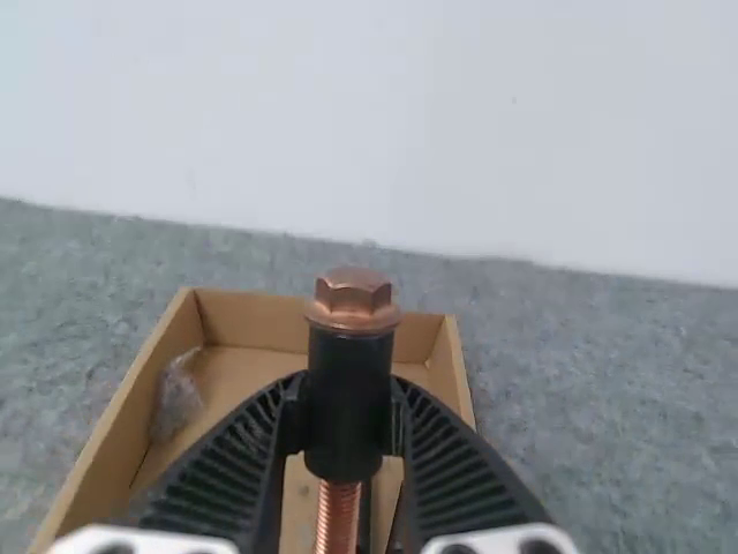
**Question:** The spot at pixel (544, 76) is how far from the camera in centimeters?
**Answer:** 35.9cm from the camera.

**Question:** The spot at pixel (305, 417) is how far from the camera in centimeters?
**Answer:** 11.7cm from the camera.

**Question:** The spot at pixel (731, 518) is how far from the camera in centimeters?
**Answer:** 23.8cm from the camera.

**Question:** The spot at pixel (239, 34) is how far from the camera in centimeters?
**Answer:** 36.9cm from the camera.

**Question:** The spot at pixel (195, 127) is how far from the camera in centimeters?
**Answer:** 41.6cm from the camera.

**Question:** The spot at pixel (197, 74) is how far from the camera in centimeters?
**Answer:** 39.0cm from the camera.

**Question:** Tell me how far into the scene the spot at pixel (619, 508) sits, measured from the camera. Use centimeters.
**Answer:** It's 23.9cm away.

**Question:** What is the Euclidean distance between the spot at pixel (619, 508) and the spot at pixel (544, 76) in centimeters?
**Answer:** I get 27.1cm.

